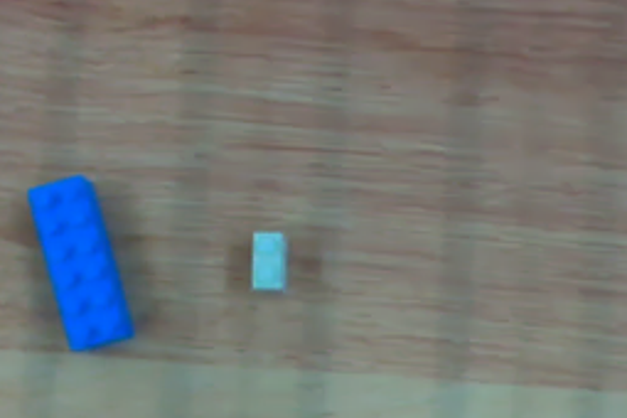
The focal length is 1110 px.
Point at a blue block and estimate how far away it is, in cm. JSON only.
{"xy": [67, 212], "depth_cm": 31.7}
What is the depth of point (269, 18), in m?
0.328
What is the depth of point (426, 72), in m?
0.325
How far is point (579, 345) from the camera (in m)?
0.318
